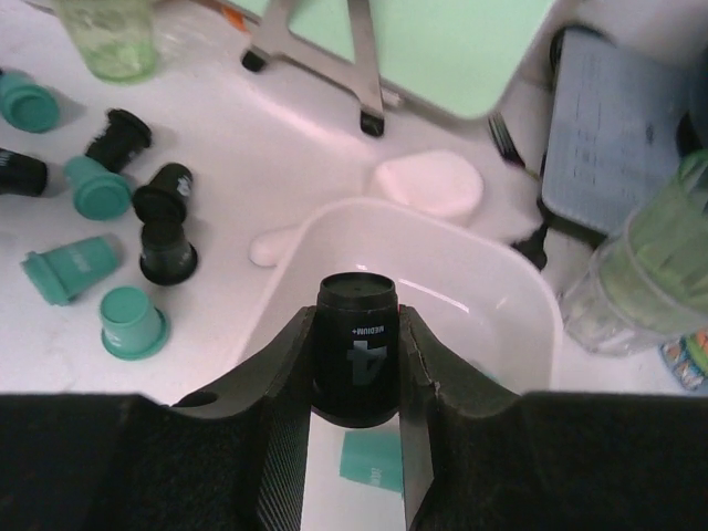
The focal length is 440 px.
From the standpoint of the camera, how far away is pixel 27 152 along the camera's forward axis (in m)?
0.323

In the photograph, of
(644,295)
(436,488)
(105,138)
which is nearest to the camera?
(436,488)

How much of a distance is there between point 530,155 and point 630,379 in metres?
0.216

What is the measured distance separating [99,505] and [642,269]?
28.4 cm

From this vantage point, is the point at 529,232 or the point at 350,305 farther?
the point at 529,232

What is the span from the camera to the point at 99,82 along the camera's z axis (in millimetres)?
372

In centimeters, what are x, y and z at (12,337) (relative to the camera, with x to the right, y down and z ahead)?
(-20.5, 4.2, 25.6)

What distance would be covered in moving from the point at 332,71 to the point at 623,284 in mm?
281

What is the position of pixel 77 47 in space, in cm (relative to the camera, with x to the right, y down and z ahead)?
(-22.7, -18.0, 34.9)

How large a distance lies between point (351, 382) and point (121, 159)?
278mm

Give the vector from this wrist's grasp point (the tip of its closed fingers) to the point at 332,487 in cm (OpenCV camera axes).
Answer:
(-0.8, 10.6, 9.6)

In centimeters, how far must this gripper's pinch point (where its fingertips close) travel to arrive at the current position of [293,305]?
13.0

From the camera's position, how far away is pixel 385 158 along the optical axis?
0.382 metres

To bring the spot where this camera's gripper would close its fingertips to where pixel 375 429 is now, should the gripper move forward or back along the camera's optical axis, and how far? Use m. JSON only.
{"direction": "forward", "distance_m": 0.110}

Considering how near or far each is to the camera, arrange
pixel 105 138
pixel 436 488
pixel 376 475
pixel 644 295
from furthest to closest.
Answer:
pixel 105 138
pixel 644 295
pixel 376 475
pixel 436 488

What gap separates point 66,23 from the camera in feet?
1.077

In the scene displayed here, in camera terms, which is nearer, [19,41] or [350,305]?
[350,305]

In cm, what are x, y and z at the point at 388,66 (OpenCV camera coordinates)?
(2.6, -16.6, 35.7)

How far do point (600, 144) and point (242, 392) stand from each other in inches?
15.21

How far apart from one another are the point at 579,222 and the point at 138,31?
1.242 ft

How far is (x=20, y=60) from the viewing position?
1.212 ft

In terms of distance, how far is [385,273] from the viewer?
31.6 centimetres

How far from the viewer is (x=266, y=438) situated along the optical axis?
0.068m

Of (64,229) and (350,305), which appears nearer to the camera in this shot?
(350,305)

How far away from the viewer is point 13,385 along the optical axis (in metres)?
0.243

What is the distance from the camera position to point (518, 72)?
32.5 centimetres

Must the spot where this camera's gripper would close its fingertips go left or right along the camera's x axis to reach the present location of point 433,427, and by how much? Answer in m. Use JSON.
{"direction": "right", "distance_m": 0.018}
